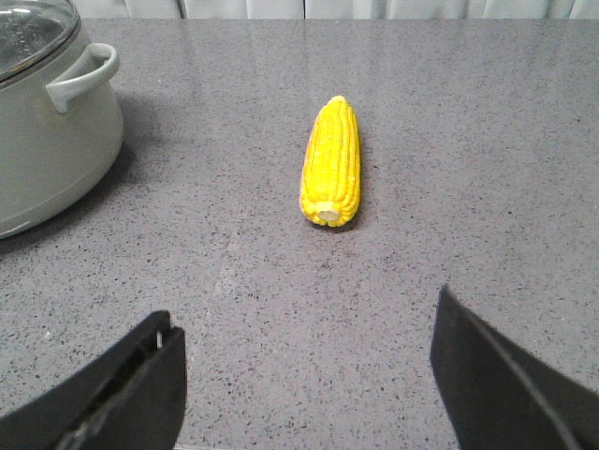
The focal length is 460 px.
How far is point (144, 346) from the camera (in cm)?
9.3
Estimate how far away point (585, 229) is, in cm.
38.7
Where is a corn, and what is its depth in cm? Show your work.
Position in the image: (329, 197)
Opposite edges: (305, 158), (359, 163)
Apparent span = sqrt((359 - 305)^2 + (163 - 158)^2) = 54 px
Real span: about 4.8 cm
Distance from the camera = focal length * real span / apparent span = 460 * 4.8 / 54 = 40.9 cm
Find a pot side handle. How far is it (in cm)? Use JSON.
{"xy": [69, 84], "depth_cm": 35.3}
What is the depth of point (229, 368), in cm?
31.2
